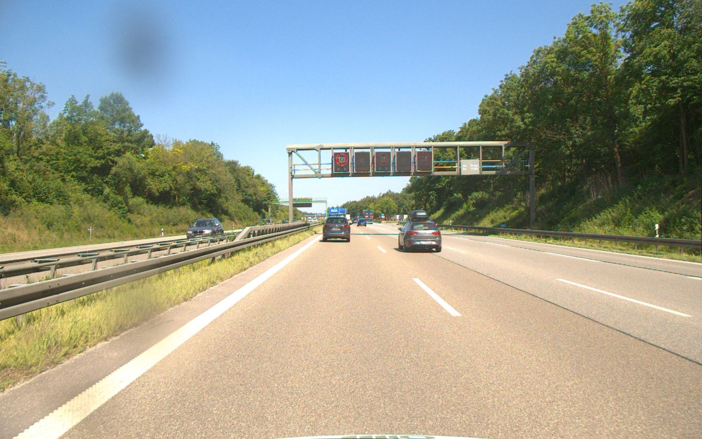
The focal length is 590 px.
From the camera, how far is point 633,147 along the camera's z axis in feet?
159

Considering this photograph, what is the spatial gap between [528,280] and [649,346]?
7.41 m

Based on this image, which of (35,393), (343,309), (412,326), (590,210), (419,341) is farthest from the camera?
(590,210)

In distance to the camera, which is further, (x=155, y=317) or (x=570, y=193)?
(x=570, y=193)

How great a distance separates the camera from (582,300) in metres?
11.0

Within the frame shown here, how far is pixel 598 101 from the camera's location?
161 ft

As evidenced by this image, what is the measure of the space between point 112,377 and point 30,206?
2196 inches

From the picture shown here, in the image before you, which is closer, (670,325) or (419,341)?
(419,341)

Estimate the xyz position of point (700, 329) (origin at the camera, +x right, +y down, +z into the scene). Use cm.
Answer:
(474, 149, 814)

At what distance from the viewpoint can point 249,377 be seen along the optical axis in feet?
18.7

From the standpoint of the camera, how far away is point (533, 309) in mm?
9937

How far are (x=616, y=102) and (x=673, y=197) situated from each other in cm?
1336

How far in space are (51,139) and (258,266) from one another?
67441mm

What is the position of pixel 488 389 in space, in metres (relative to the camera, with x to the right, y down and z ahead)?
(1.19, 1.50, 5.35)

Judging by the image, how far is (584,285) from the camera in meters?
13.3

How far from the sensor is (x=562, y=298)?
11324 millimetres

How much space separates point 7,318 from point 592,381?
5926mm

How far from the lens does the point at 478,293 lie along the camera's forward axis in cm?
1203

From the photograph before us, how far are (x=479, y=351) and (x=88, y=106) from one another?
7594cm

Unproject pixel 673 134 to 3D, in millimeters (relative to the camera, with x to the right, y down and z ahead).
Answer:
(23359, -5737, 43553)

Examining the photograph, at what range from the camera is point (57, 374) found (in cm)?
565

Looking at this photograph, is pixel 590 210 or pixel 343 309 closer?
pixel 343 309

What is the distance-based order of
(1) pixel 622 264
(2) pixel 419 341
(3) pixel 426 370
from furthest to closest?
1. (1) pixel 622 264
2. (2) pixel 419 341
3. (3) pixel 426 370
